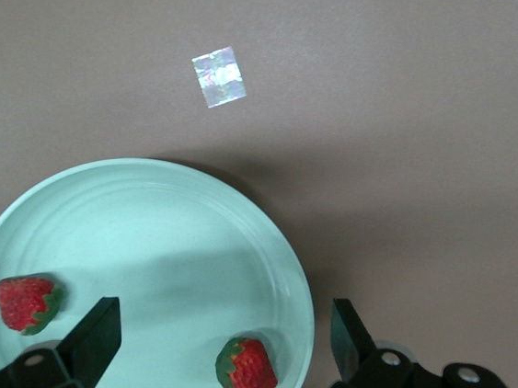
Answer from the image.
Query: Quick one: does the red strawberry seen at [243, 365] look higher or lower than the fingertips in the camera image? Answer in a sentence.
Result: The red strawberry seen at [243, 365] is lower in the camera image.
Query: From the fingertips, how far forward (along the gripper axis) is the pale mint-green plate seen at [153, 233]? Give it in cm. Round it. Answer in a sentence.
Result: To be level with the pale mint-green plate seen at [153, 233], the gripper must still advance 6 cm.
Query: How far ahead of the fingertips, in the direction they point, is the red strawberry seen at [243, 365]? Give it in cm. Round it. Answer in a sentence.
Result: The fingertips would draw even with the red strawberry seen at [243, 365] after a forward move of 4 cm.
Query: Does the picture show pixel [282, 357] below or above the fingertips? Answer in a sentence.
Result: Pixel [282, 357] appears below the fingertips in the picture.
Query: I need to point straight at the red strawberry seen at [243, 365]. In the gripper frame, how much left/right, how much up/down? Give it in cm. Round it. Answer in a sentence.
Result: Aligning the claw with the red strawberry seen at [243, 365] in the gripper's own frame takes 1 cm to the right and 5 cm down.
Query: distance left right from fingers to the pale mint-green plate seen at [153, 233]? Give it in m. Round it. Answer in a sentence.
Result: Measured left/right from the fingertips, the pale mint-green plate seen at [153, 233] sits 0.05 m to the left.
